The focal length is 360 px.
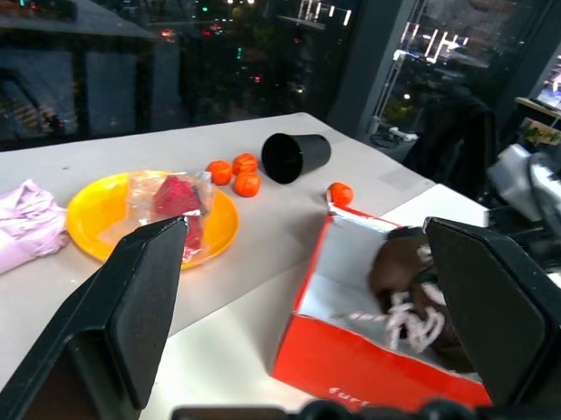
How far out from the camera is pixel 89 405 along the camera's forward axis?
60mm

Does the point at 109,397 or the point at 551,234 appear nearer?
the point at 109,397

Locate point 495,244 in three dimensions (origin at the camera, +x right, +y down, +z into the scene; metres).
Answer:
(0.046, 0.007, 0.076)

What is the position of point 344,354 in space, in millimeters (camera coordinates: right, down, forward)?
(45, 100, 245)

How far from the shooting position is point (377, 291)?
0.997 ft

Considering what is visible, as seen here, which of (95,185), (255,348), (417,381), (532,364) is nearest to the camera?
(532,364)

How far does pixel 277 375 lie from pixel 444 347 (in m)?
0.143

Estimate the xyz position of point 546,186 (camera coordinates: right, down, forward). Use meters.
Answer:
(0.197, -0.018, 0.261)

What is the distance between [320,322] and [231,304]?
13.7cm

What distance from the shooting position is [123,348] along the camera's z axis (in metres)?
0.062

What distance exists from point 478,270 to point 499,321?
0.038ft

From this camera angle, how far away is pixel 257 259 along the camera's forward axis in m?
0.412

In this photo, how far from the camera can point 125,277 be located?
6.7 centimetres

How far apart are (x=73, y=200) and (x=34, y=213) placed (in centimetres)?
7.0

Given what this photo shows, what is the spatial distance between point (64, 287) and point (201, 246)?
0.131 m

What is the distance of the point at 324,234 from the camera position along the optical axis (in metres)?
0.363

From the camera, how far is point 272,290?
1.243 ft

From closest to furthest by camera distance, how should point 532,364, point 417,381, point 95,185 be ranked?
point 532,364, point 417,381, point 95,185

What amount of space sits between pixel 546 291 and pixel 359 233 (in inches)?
12.19

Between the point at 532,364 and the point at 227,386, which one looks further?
the point at 227,386

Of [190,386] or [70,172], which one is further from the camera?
[70,172]

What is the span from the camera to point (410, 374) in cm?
23.7

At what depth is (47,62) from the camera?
852 millimetres
